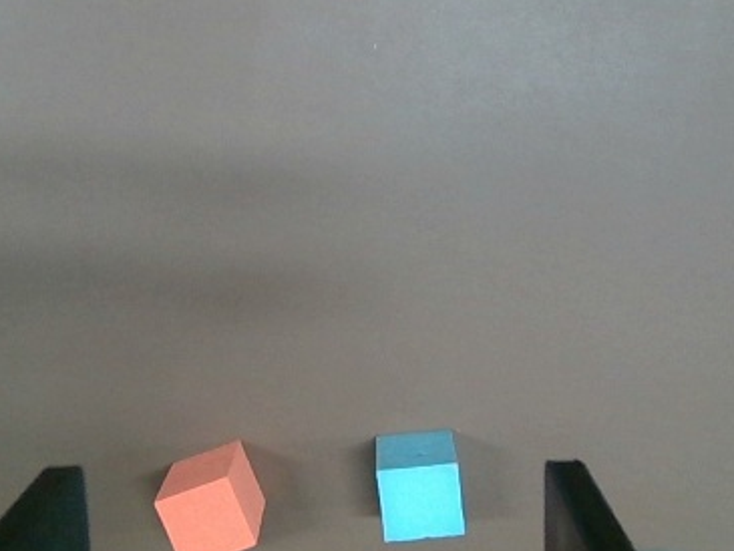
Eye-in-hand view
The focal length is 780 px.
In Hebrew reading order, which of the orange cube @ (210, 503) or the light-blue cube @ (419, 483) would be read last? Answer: The orange cube
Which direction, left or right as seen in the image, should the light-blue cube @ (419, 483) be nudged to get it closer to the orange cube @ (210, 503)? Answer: Left
